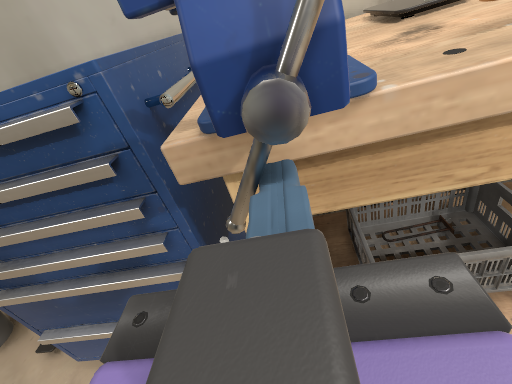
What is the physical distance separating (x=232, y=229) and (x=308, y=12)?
11.1 centimetres

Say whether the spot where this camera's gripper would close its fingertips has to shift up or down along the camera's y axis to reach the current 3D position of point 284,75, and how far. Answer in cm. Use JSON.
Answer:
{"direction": "up", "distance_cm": 3.9}

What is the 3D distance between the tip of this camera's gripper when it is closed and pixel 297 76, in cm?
6.1

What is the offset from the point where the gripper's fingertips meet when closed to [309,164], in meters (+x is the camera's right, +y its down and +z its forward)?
(0.053, -0.028, 0.173)

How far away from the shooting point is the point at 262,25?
118 millimetres

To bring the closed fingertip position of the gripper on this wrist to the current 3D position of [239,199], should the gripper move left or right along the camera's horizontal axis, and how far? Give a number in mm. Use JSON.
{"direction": "left", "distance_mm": 25}

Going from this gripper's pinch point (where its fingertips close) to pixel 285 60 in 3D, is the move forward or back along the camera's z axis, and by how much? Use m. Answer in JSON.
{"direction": "back", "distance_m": 0.055}

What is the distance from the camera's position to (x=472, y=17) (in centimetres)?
34.0

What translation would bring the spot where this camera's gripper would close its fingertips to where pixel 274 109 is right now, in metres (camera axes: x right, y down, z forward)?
(-0.008, -0.027, -0.051)

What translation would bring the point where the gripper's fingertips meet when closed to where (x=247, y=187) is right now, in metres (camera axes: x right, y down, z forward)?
(-0.020, 0.004, -0.020)

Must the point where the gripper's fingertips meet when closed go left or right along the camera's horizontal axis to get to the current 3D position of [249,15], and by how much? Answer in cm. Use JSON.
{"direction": "left", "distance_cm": 1.8}

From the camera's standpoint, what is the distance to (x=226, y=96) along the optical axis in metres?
0.134

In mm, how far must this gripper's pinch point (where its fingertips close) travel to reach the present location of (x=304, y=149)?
111

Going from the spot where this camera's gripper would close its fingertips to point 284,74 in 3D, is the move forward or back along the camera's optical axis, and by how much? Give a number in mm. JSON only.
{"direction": "back", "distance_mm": 54}

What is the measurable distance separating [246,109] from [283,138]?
0.020 m

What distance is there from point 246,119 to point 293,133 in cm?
2.1

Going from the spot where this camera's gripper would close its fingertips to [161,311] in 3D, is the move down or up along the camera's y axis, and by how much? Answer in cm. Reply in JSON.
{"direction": "down", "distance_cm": 4.1}

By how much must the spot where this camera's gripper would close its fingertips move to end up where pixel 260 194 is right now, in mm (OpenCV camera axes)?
(-13, 8, -32)

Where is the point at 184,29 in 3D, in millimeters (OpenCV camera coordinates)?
(-34, -78, 125)

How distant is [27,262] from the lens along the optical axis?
1.955 feet
